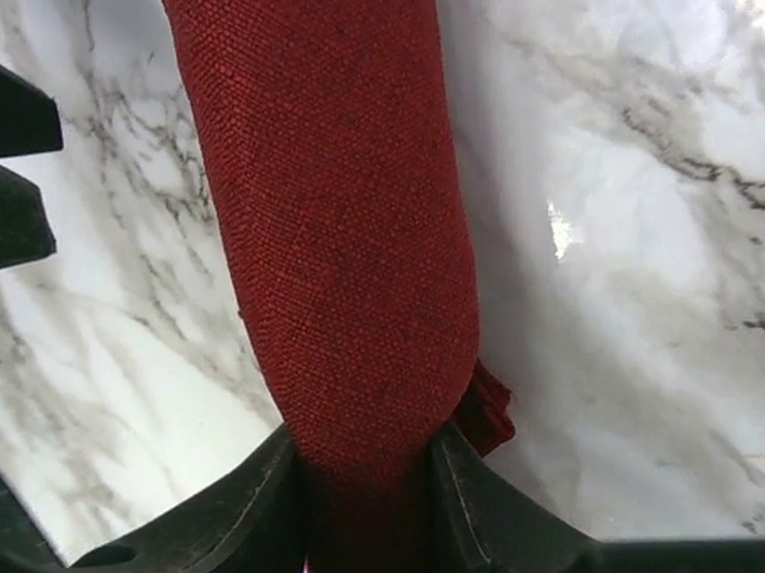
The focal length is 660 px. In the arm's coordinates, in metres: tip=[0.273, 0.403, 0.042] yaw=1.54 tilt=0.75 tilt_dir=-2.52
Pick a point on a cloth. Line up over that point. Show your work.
Cloth: pixel (308, 41)
Going straight down, the gripper lands at: (420, 394)
Error right in the image ≈ 0.003 m
Error up in the image ≈ 0.078 m
Image right, in the arm's axes = (cos(yaw), sin(yaw)) = (cos(1.54), sin(1.54)) = (0.031, 1.000)
Image up, in the arm's axes = (-sin(yaw), cos(yaw)) = (-1.000, 0.031)
Move = error right × image right + error up × image up = 0.003 × (0.031, 1.000) + 0.078 × (-1.000, 0.031) = (-0.078, 0.005) m
Goal = tip + move = (0.273, 0.403) + (-0.078, 0.005) = (0.195, 0.408) m
Distance to move = √((-0.078)² + 0.005²) = 0.078 m
Lined up already (within 0.02 m)? 0.078 ≥ 0.02, so no
